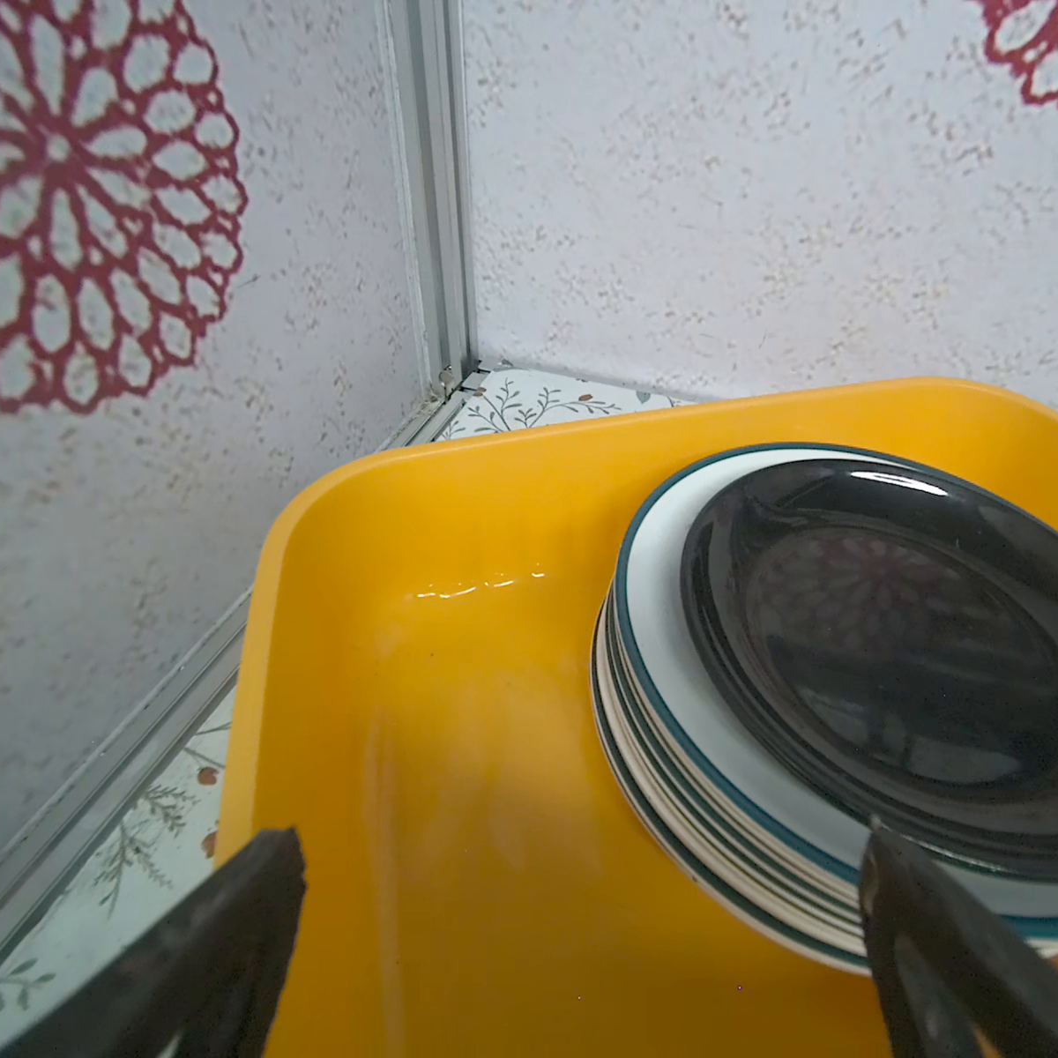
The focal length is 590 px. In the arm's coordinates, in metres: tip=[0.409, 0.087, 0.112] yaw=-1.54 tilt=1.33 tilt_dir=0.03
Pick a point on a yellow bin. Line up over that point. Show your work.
Yellow bin: pixel (507, 927)
Where the gripper would land: (563, 1034)
Offset right in the picture ≈ -0.018 m
Offset up in the picture ≈ 0.024 m
Picture right, in the arm's axes = (cos(yaw), sin(yaw)) = (cos(-1.54), sin(-1.54)) = (0.031, -1.000)
Picture up, in the arm's axes = (-sin(yaw), cos(yaw)) = (1.000, 0.031)
Move = offset right × picture right + offset up × picture up = -0.018 × (0.031, -1.000) + 0.024 × (1.000, 0.031) = (0.023, 0.019) m
Target = tip + move = (0.409, 0.087) + (0.023, 0.019) = (0.432, 0.106) m
Distance to move = √(0.023² + 0.019²) = 0.030 m
Lined up before the move (within 0.02 m)? 0.030 ≥ 0.02, so no
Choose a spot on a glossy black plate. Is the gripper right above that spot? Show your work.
Glossy black plate: pixel (924, 648)
Where the gripper would land: (563, 1034)
Offset right in the picture ≈ 0.119 m
Offset up in the picture ≈ 0.084 m
Picture right, in the arm's axes = (cos(yaw), sin(yaw)) = (cos(-1.54), sin(-1.54)) = (0.031, -1.000)
Picture up, in the arm's axes = (-sin(yaw), cos(yaw)) = (1.000, 0.031)
Move = offset right × picture right + offset up × picture up = 0.119 × (0.031, -1.000) + 0.084 × (1.000, 0.031) = (0.088, -0.116) m
Target = tip + move = (0.409, 0.087) + (0.088, -0.116) = (0.497, -0.029) m
Distance to move = √(0.088² + (-0.116)²) = 0.146 m
Lined up (within 0.02 m)? 0.146 ≥ 0.02, so no
